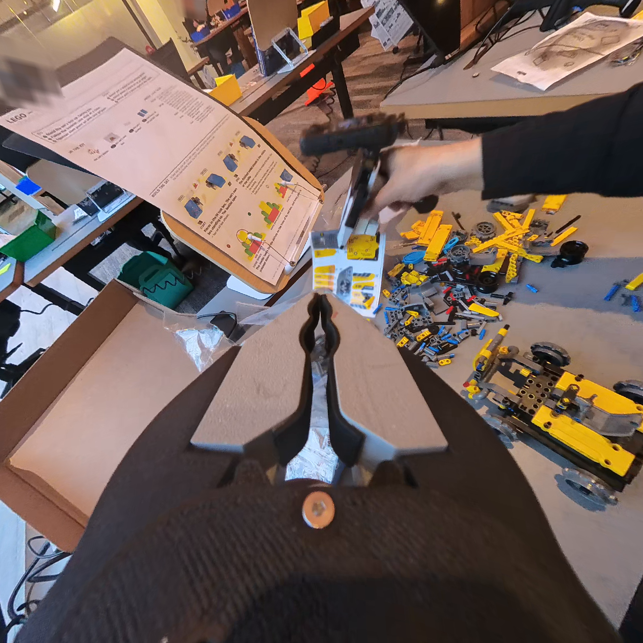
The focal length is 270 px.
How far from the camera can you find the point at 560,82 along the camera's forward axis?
0.51m

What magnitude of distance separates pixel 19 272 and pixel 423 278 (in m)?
1.82

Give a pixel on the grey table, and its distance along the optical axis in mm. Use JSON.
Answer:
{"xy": [574, 320], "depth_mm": 359}

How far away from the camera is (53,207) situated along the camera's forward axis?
8.579ft

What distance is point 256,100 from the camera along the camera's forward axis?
1.48 m

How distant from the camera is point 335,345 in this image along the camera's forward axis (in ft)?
0.32

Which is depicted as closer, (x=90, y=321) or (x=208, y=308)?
(x=90, y=321)

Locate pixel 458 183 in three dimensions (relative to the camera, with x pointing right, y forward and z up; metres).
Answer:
(0.163, 0.321, 0.164)

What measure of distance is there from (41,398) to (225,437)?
552mm

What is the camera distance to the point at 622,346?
0.32m

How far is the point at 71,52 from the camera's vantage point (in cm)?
372.6

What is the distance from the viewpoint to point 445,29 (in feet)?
2.36

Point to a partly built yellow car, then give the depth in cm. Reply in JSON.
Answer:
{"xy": [556, 410], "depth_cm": 27.8}

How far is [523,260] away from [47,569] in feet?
2.92

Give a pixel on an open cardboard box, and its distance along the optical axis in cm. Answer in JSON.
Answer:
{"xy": [87, 400], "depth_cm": 43.6}

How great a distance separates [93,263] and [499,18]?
6.310 feet

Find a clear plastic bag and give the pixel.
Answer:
(198, 341)

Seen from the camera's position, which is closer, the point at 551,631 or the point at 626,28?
the point at 551,631

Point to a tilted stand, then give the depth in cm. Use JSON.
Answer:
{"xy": [181, 163], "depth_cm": 44.9}

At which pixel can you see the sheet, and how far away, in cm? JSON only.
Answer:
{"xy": [348, 275], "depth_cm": 49.1}

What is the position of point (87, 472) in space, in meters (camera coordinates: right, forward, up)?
(-0.343, 0.396, -0.221)

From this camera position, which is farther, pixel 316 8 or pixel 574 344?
pixel 316 8

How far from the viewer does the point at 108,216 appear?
4.261 ft
